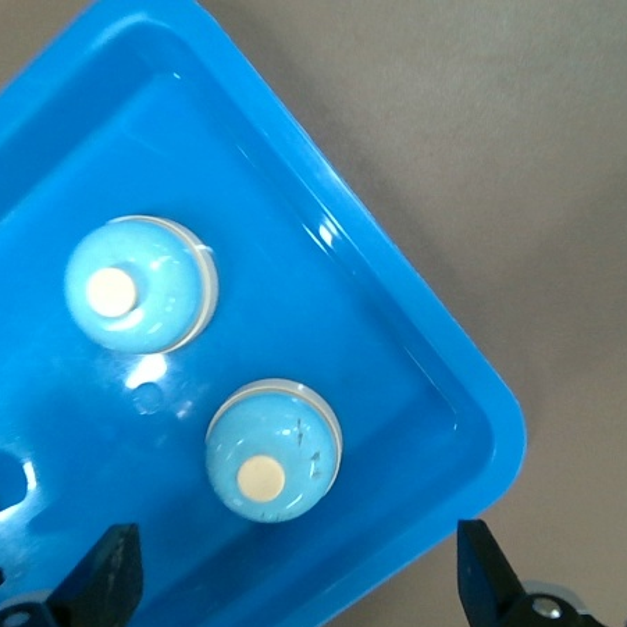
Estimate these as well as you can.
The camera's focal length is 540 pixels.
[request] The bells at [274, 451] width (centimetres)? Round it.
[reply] 6cm
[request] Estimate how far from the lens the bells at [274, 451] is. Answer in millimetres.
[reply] 226mm
